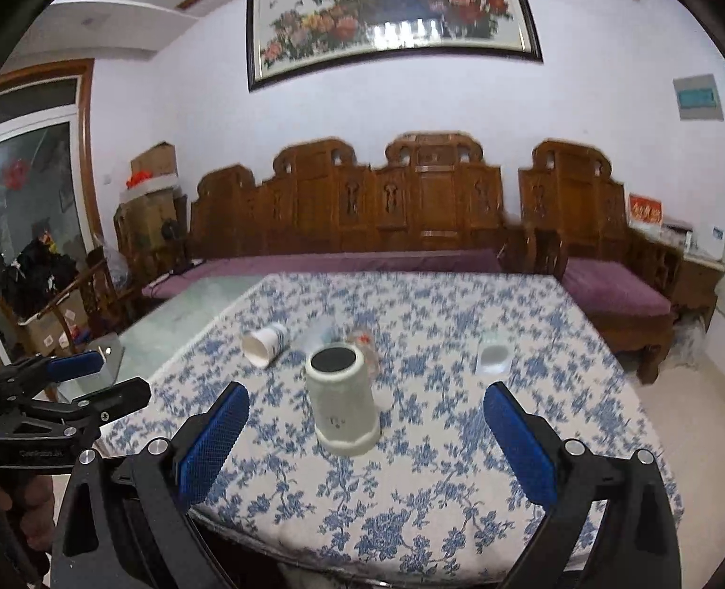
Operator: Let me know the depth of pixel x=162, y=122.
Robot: 173.9 cm
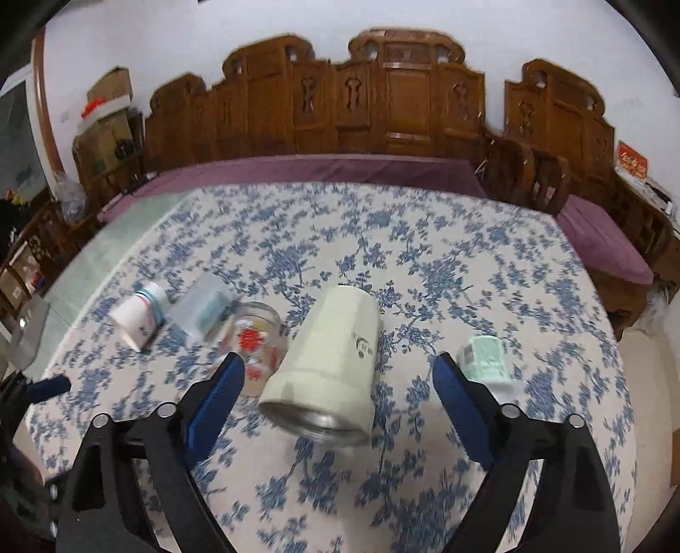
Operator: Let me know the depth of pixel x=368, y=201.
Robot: 51.7 cm
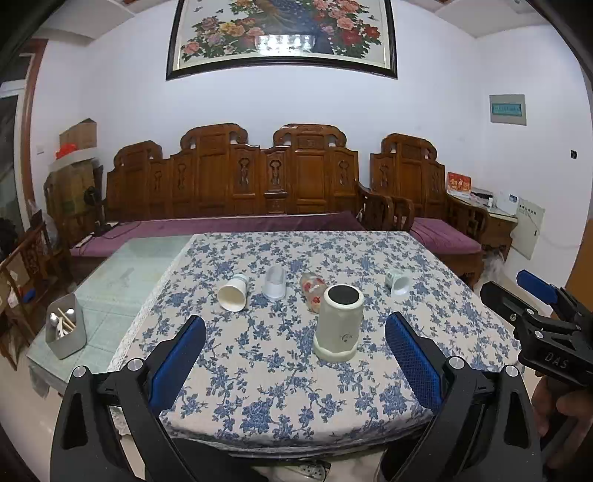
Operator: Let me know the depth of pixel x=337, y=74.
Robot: 129.7 cm
